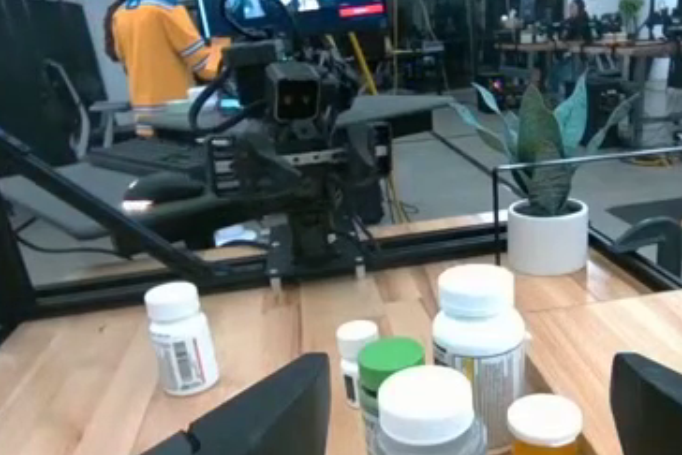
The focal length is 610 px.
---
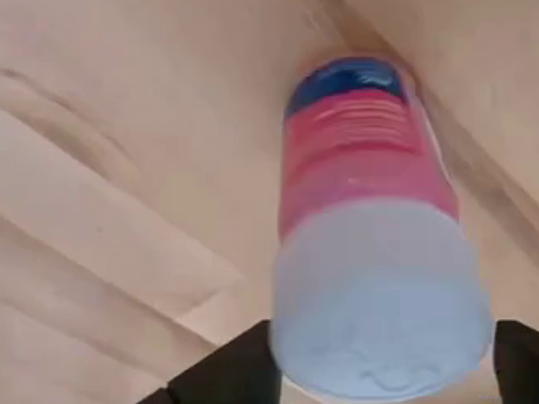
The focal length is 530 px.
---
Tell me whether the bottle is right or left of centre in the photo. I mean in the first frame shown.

Left.

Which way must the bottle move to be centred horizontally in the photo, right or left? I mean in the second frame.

Left.

